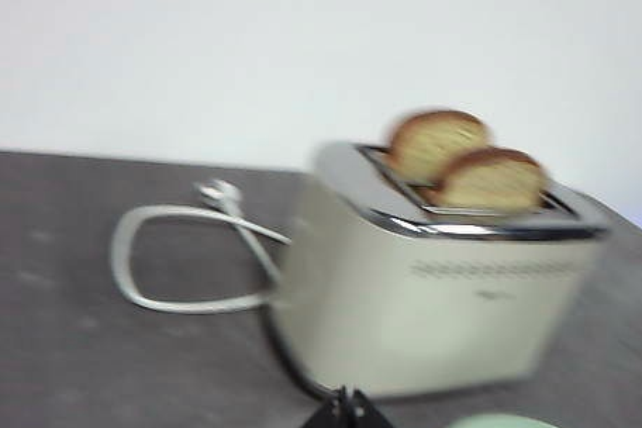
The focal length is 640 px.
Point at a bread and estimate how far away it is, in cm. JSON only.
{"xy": [428, 140], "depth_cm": 52.1}
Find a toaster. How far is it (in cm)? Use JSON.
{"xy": [403, 296], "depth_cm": 45.8}
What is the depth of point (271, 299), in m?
0.58
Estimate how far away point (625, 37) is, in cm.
106.6
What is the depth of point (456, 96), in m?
1.00
